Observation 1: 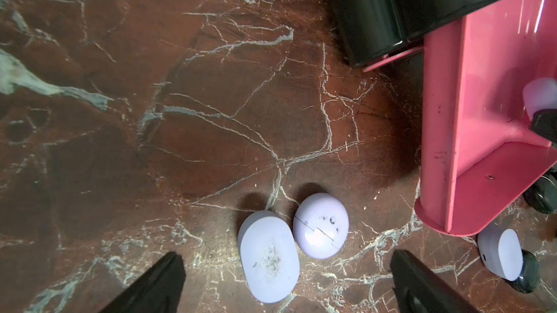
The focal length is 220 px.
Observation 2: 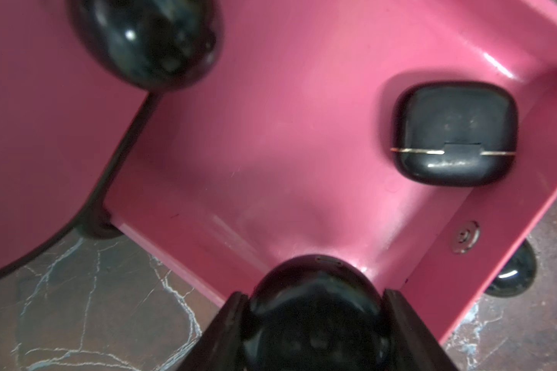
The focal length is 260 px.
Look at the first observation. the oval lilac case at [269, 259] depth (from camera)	15.5 centimeters
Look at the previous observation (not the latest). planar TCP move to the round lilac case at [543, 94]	20.8 centimeters to the right; 3.6 centimeters up
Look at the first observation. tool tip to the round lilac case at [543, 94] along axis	11.0 centimeters
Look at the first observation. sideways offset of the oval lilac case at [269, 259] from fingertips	1.3 centimeters to the left
